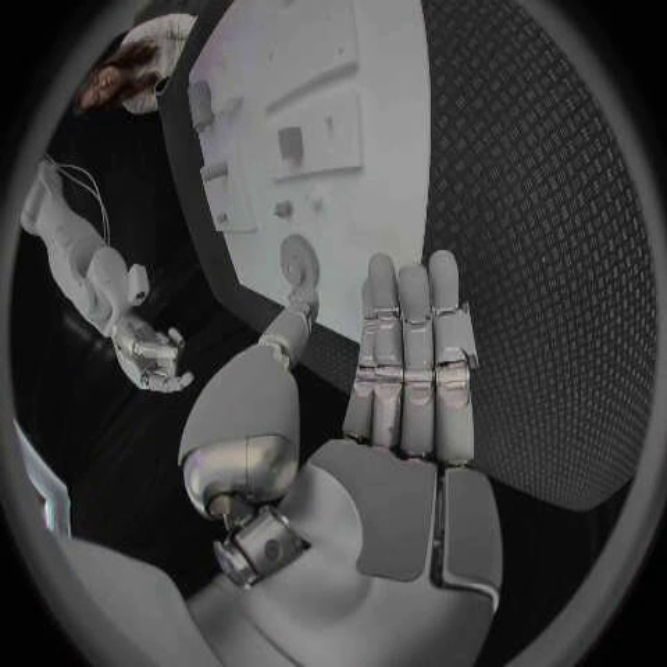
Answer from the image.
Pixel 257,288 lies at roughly 33 cm from the camera.
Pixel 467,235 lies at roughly 11 cm from the camera.
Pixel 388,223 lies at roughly 14 cm from the camera.
